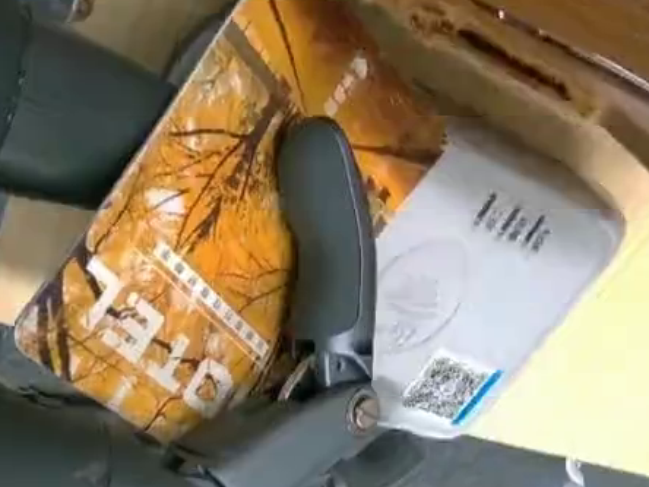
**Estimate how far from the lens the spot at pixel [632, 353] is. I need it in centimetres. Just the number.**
23.0

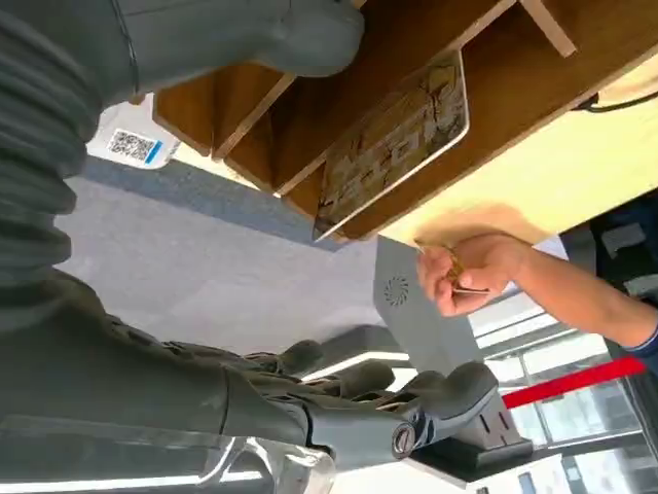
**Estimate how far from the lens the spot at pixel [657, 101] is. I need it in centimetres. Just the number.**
34.1

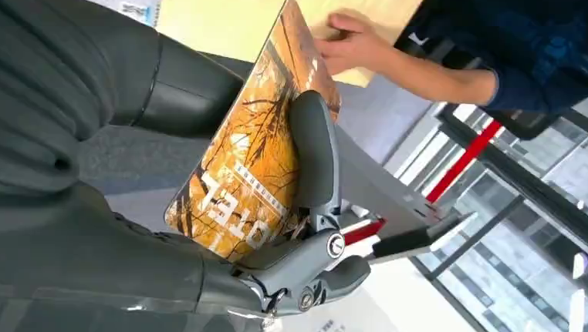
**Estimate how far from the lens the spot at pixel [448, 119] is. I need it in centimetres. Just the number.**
349.5

